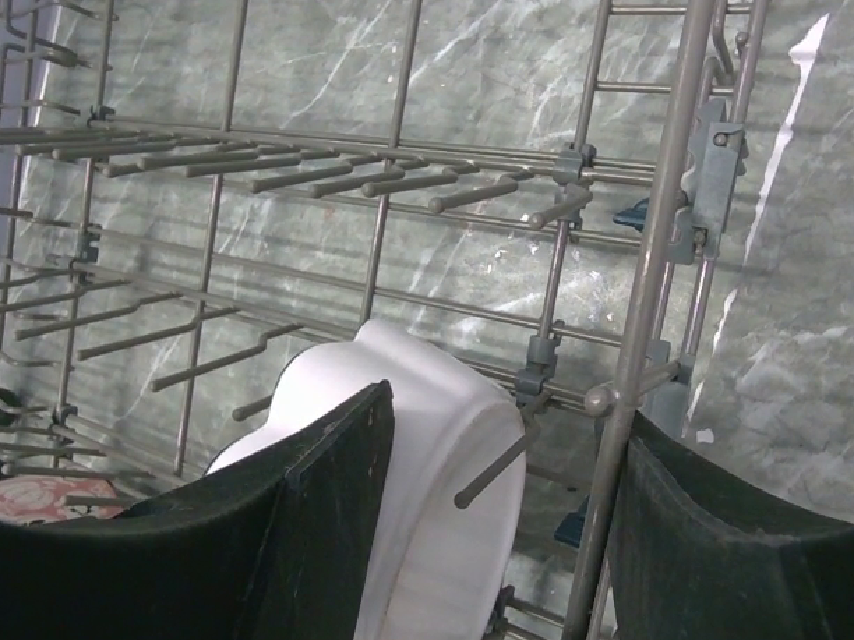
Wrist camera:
Looking at the gripper, is the dish rack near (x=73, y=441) off to its left or its right?
left
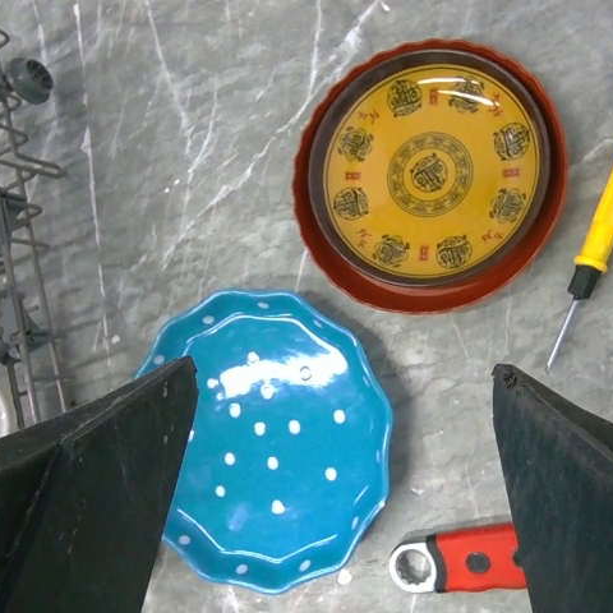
Looking at the gripper, is the blue plate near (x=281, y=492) off to its left or its right?
left
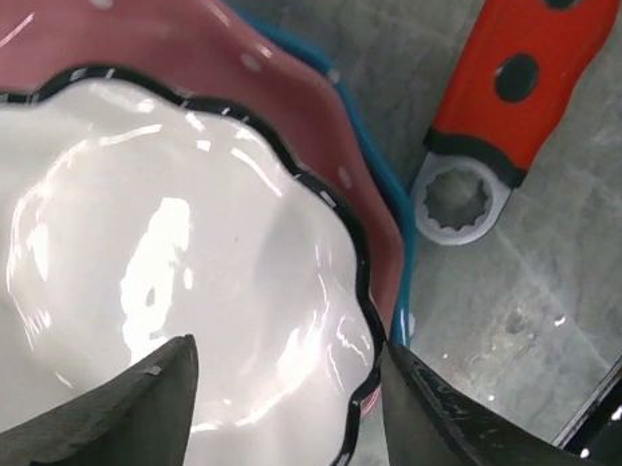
Looking at the gripper, is the pink scalloped plate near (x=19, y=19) off to its left or its right?
left
